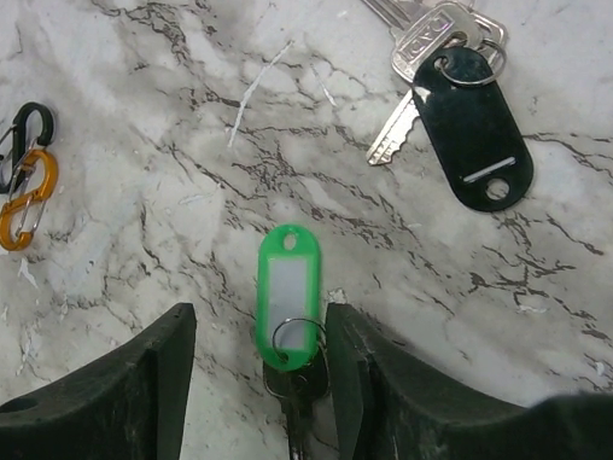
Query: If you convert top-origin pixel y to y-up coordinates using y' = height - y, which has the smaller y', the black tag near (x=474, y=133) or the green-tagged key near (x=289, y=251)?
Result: the green-tagged key
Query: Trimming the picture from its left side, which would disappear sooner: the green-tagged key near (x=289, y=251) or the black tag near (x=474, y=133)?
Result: the green-tagged key
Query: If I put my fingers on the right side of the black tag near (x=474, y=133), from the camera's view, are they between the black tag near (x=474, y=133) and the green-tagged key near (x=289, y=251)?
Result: no
